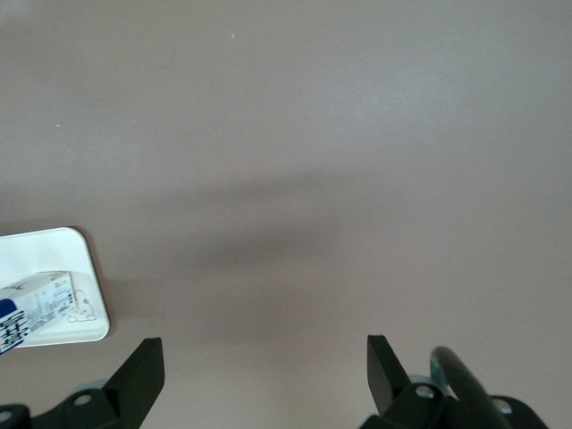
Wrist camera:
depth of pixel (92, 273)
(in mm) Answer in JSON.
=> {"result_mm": 603}
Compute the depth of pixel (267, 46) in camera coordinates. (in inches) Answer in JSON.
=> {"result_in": 19.0}
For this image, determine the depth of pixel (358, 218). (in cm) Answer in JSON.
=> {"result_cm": 52.4}
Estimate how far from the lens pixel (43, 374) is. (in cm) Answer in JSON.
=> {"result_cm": 68.3}
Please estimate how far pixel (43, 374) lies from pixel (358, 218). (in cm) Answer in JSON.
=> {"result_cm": 69.1}
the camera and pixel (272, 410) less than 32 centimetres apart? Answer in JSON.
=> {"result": false}
